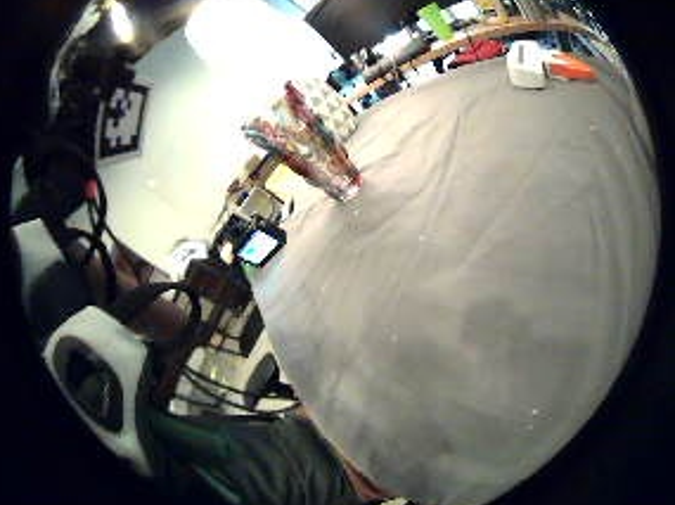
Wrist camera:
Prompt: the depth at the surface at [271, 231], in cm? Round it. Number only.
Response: 46

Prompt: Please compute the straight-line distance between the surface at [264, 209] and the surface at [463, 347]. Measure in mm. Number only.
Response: 934

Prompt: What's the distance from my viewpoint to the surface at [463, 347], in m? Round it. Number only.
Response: 0.14

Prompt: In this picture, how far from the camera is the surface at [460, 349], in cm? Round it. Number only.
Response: 14

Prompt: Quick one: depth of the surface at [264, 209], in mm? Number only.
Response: 874

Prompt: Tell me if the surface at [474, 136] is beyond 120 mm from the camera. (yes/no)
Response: yes

